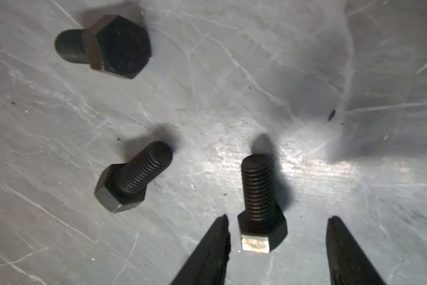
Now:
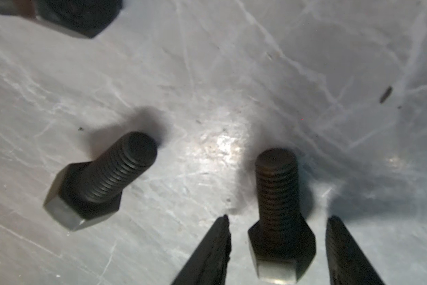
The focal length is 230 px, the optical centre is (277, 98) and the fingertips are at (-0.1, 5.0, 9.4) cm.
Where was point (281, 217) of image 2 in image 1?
[259, 204]
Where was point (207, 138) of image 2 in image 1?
[208, 146]
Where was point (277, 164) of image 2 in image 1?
[256, 164]
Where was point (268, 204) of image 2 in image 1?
[250, 194]
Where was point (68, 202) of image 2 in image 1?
[111, 191]
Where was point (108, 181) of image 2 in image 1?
[139, 177]
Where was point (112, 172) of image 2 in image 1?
[142, 170]
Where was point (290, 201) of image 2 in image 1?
[265, 192]
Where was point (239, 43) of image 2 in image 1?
[229, 79]
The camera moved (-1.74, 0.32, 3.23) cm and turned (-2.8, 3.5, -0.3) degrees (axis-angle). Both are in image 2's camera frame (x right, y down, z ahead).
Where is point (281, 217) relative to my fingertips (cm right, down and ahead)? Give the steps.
Same point in image 1: (259, 204)
Lens distortion: small
Without the rotation = (259, 204) rotated by (2.8, -3.5, 0.3) degrees = (245, 191)
Disparity in x = 245 - 281 = -36 px
Pixels from centre = 245 - 277 = -32 px
Depth = (focal length * move right - pixels from centre * move ahead) / disparity = (230 * (-1.74) - (-32) * 3.23) / (-36) = (-400.2 - (-103.36)) / (-36) = -296.84 / (-36) = 8.2 cm
Right of the camera: about 0.1 cm
Down from the camera: about 4.0 cm
From the fingertips = (right, down, depth) - fingertips = (0.1, 4.0, 8.2) - (-0.1, 5.0, 9.4) = (0.2, -1.0, -1.2) cm
Between the fingers? maybe
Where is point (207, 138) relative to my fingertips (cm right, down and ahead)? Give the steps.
Same point in image 1: (208, 146)
Lens distortion: small
Without the rotation = (208, 146) rotated by (2.8, -3.5, 0.3) degrees = (193, 135)
Disparity in x = 193 - 207 = -14 px
Pixels from centre = 193 - 277 = -84 px
Depth = (focal length * move right - pixels from centre * move ahead) / disparity = (230 * (-1.74) - (-84) * 3.23) / (-14) = (-400.2 - (-271.32)) / (-14) = -128.88 / (-14) = 9.2 cm
Right of the camera = (x - centre x) * depth / focal length = (207 - 277) * 9.2 / 230 = -2.8 cm
Down from the camera = (y - centre y) * depth / focal length = (138 - 98) * 9.2 / 230 = 1.6 cm
From the fingertips = (right, down, depth) - fingertips = (-2.8, 1.6, 9.2) - (-0.1, 5.0, 9.4) = (-2.7, -3.4, -0.2) cm
Between the fingers? no
